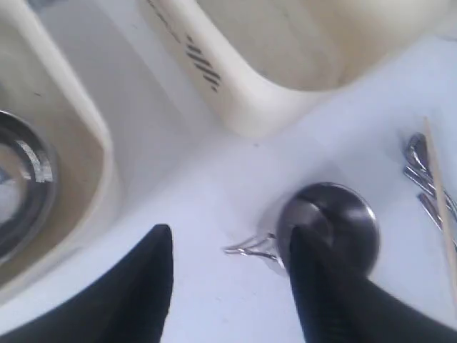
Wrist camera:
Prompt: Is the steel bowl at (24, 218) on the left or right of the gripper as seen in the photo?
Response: Left

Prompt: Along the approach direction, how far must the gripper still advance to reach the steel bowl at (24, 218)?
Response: Roughly 14.5 centimeters

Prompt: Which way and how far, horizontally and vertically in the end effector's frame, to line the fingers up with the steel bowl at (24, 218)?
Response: Left by 16.2 centimeters, down by 7.3 centimeters

